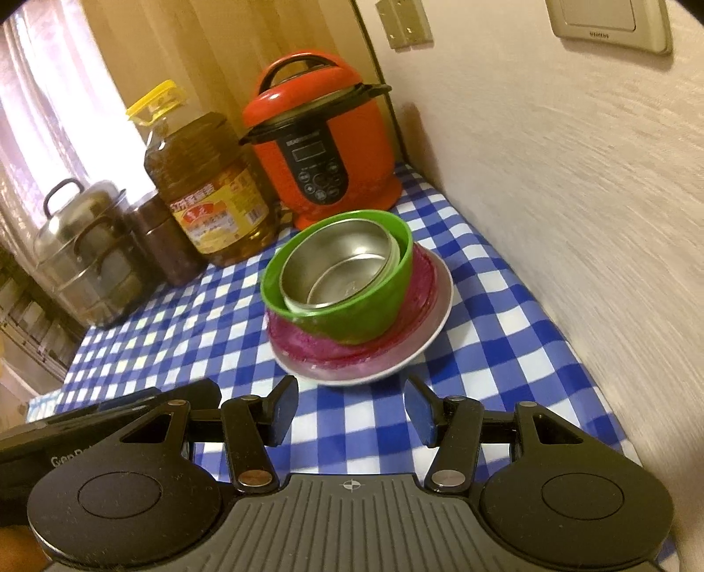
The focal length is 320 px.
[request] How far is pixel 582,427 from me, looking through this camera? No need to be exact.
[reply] 20 centimetres from the camera.
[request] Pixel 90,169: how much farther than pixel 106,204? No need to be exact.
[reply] Something like 69 centimetres.
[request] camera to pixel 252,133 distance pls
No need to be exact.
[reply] The camera is 45 centimetres from pixel 252,133.
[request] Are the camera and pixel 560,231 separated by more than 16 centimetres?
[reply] Yes
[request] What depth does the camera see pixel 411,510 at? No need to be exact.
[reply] It's roughly 5 centimetres from the lens.
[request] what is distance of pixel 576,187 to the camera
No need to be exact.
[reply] Depth: 18 centimetres.
